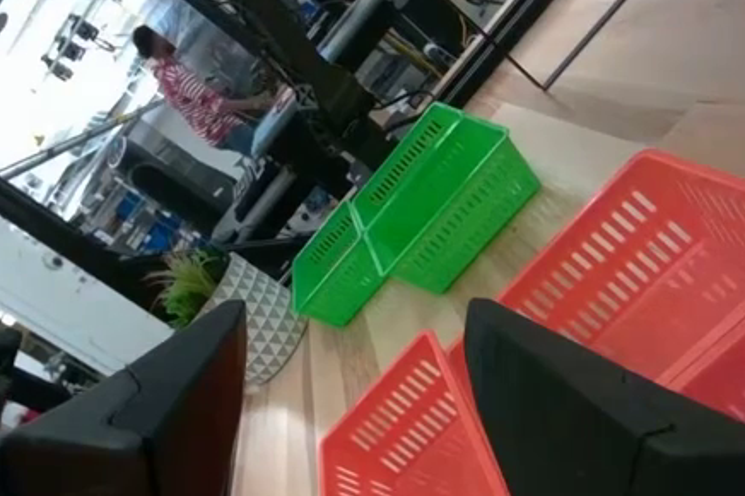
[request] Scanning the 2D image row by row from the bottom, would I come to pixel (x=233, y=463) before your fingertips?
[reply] yes
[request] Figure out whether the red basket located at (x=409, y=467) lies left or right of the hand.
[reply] right
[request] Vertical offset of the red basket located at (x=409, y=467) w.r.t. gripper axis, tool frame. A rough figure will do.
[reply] down 23 cm
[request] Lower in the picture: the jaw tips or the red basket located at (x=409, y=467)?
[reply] the red basket located at (x=409, y=467)
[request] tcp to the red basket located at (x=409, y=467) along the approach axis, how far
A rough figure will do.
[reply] 20 cm
